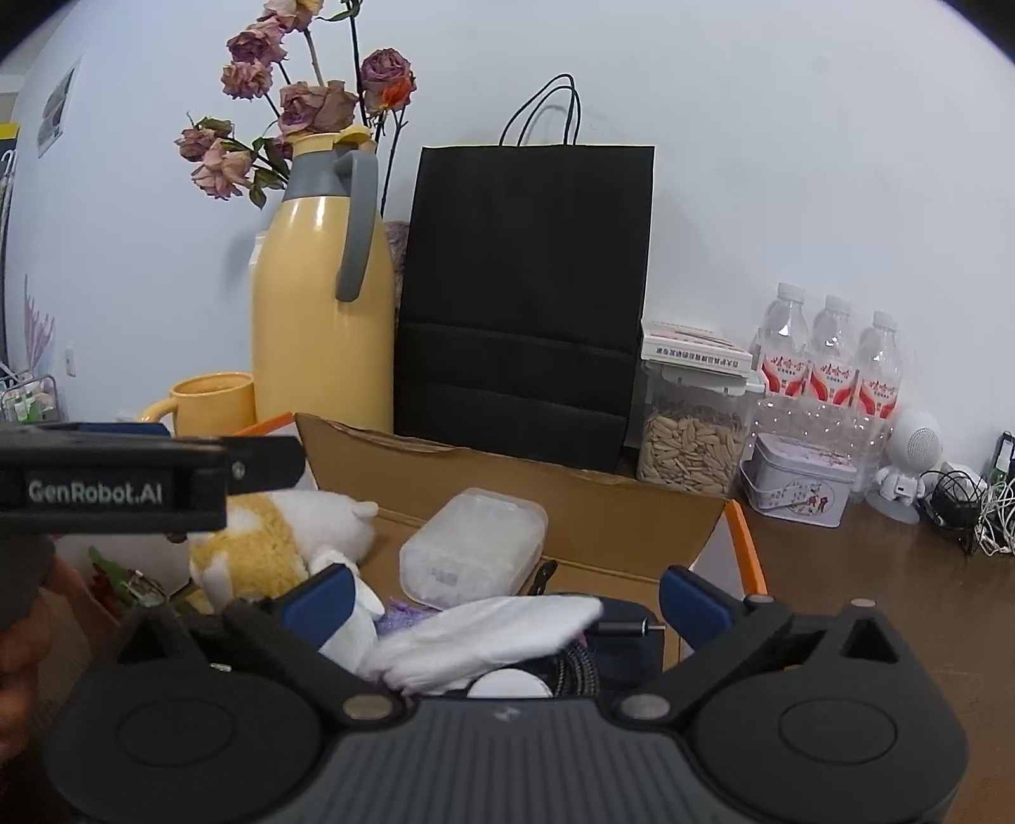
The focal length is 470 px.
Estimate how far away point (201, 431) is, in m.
0.38
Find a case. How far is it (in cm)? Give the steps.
Location: (476, 546)
Opposite edges: (409, 537), (535, 567)
Apparent size = sqrt((535 - 409)^2 + (567 - 537)^2) = 130 px
Physical size ≈ 7.3 cm
Depth = focal length * physical size / apparent size = 470 * 7.3 / 130 = 26.4 cm
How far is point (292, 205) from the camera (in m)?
0.34
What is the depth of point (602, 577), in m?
0.30
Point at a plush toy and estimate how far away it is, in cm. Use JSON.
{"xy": [280, 539], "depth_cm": 22.1}
